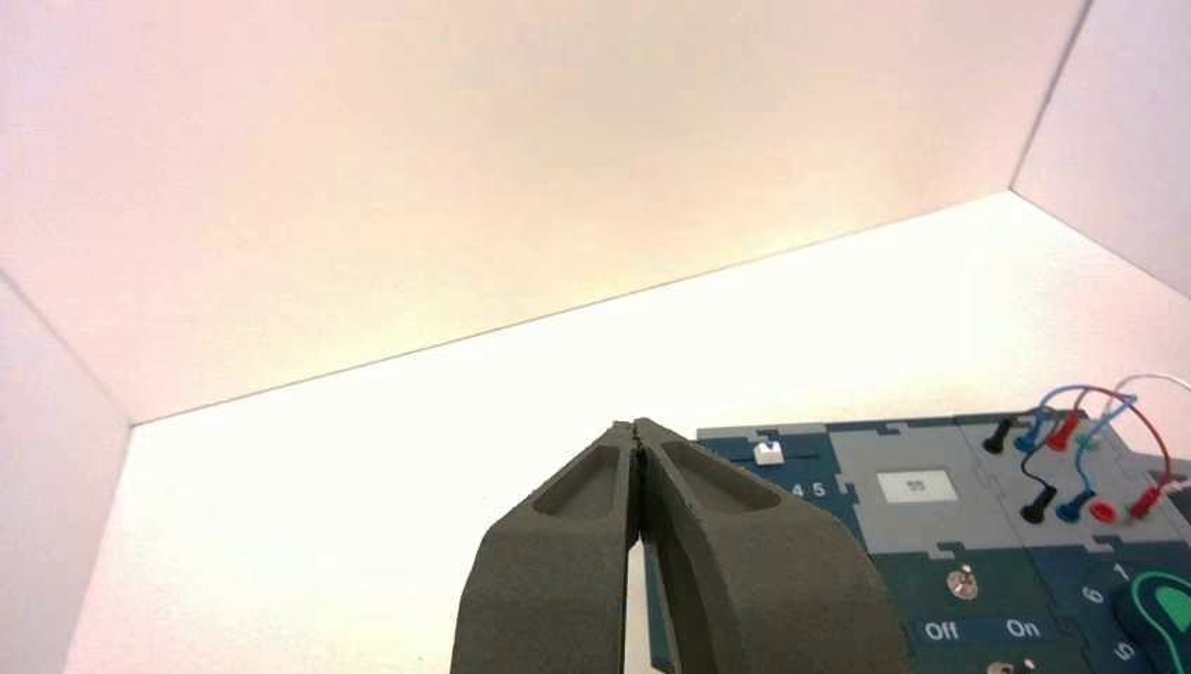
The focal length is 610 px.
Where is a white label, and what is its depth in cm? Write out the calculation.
Location: (912, 485)
Opposite edges: (881, 488), (951, 485)
Span in pixels = sqrt((951 - 881)^2 + (488 - 485)^2) = 70 px
Actual span ≈ 4.9 cm
Distance from the camera = focal length * actual span / span in pixels = 610 * 4.9 / 70 = 42.7 cm
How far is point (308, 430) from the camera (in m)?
0.62
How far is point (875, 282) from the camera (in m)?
0.70
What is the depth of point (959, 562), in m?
0.39
